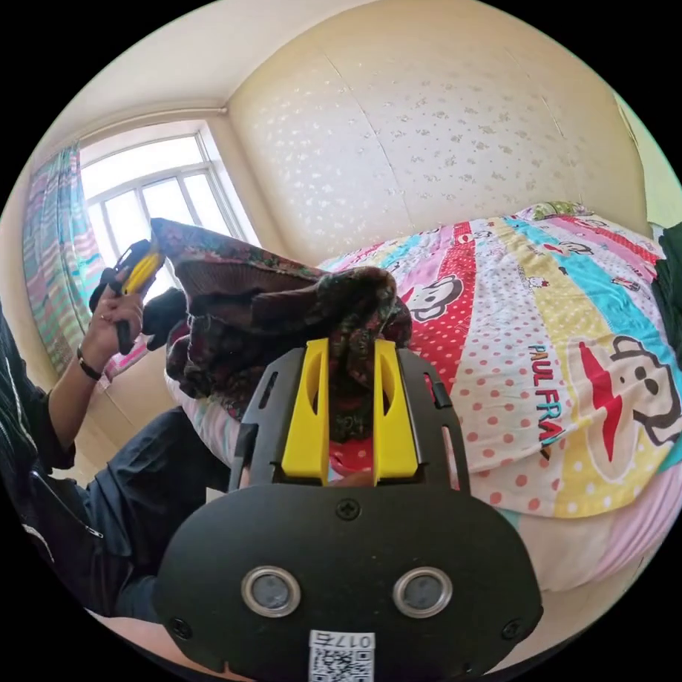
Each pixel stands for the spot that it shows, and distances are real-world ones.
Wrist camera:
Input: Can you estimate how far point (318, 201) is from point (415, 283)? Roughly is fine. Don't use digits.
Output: One hundred seventy centimetres
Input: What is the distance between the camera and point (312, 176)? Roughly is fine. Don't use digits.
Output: One hundred sixty-one centimetres
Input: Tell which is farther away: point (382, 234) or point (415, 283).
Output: Point (382, 234)
